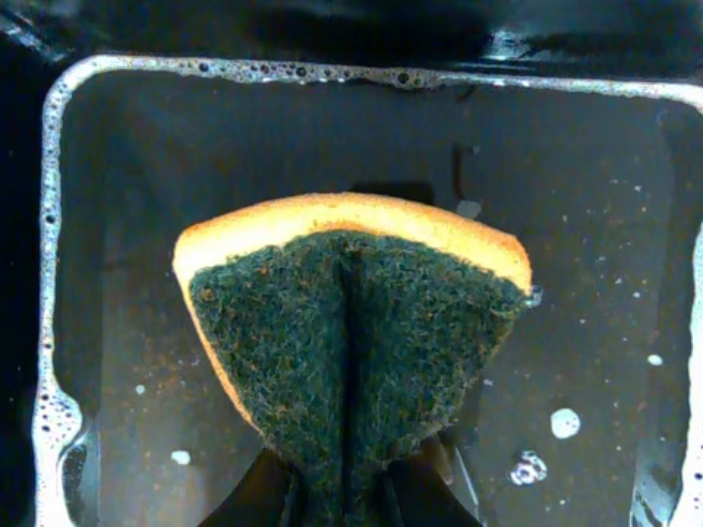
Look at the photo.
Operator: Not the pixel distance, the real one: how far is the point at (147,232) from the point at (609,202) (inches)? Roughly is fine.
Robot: about 5 inches
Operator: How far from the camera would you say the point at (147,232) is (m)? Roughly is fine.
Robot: about 0.12 meters
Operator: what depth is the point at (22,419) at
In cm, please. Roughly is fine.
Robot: about 12 centimeters
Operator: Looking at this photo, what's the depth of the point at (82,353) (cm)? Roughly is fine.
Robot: about 12 centimeters
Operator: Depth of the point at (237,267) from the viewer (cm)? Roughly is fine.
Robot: about 8 centimeters
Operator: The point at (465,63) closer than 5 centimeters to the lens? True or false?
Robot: false
